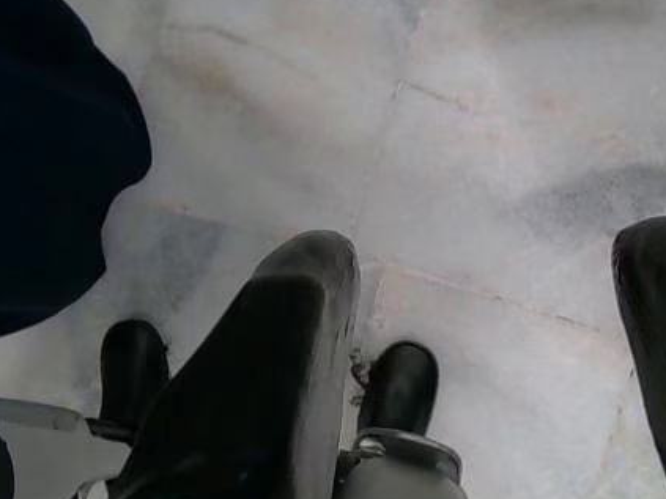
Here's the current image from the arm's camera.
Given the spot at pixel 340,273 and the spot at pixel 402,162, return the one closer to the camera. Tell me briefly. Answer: It looks like the spot at pixel 340,273 is nearer.
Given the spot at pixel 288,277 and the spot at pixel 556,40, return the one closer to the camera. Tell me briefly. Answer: It looks like the spot at pixel 288,277 is nearer.
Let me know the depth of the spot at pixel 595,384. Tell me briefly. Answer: The camera is 62 cm from the spot at pixel 595,384.
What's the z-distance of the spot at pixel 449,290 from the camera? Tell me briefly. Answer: It's 65 cm away.
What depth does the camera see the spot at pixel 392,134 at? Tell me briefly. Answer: The depth is 67 cm.
